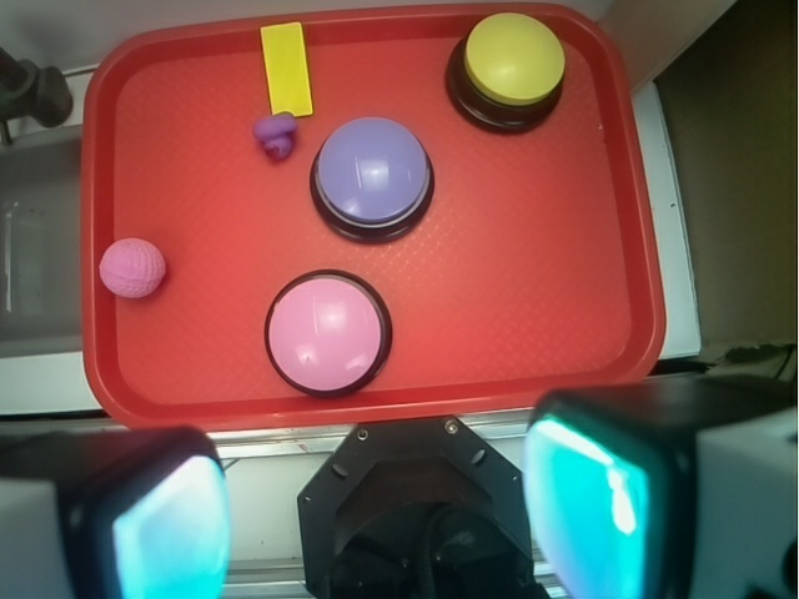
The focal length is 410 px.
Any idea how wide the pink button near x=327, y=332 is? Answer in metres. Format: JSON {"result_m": 0.081}
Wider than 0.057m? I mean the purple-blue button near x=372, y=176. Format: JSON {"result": true}
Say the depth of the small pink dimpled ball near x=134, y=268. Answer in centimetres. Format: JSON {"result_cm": 26.6}
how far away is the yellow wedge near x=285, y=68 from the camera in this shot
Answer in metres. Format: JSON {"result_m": 0.296}
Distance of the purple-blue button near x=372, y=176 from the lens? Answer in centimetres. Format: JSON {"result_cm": 27.0}
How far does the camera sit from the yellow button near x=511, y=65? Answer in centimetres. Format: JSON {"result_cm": 27.9}
